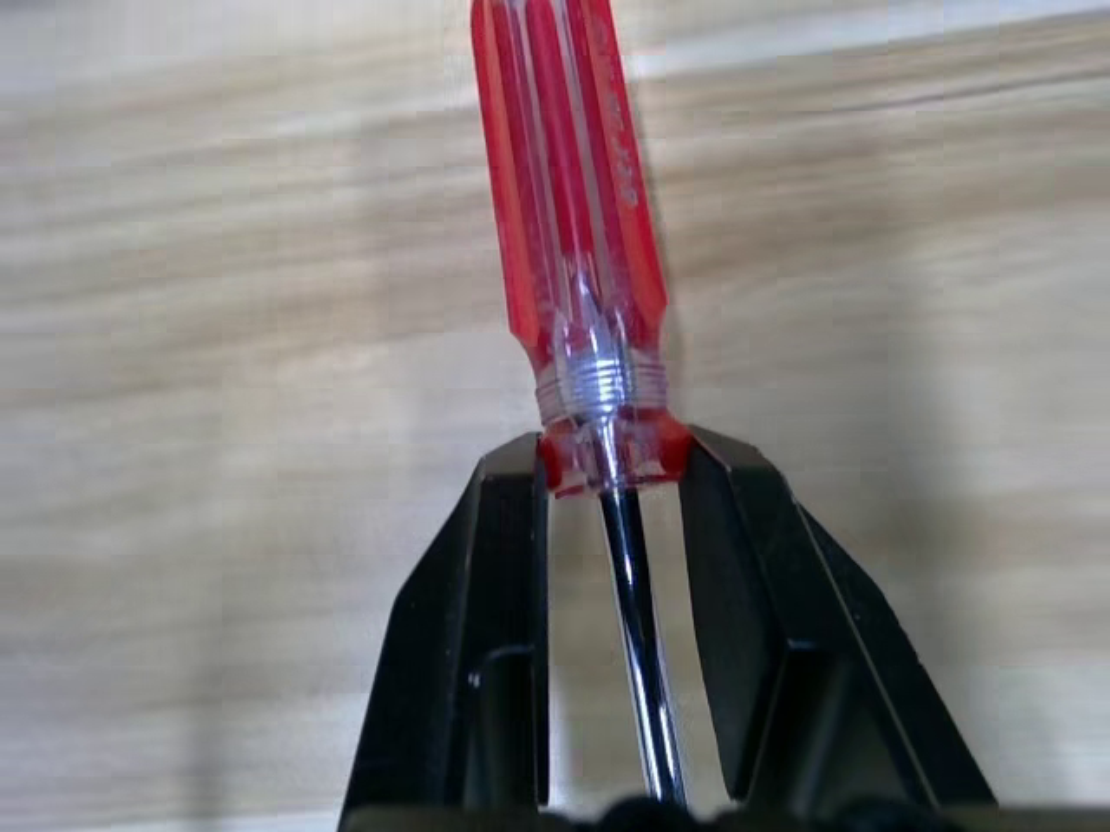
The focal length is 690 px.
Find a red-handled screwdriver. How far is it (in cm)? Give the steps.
Pixel: (580, 259)
Opposite edges: (540, 407), (667, 387)
Size in pixels = √((667 − 540)² + (407 − 387)²) = 129 px
Real size ≈ 1.9 cm
Depth = focal length × real size ÷ size in pixels = 690 × 1.9 ÷ 129 = 10.2 cm
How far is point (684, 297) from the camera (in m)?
0.132
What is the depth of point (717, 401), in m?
0.126
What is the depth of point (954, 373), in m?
0.122
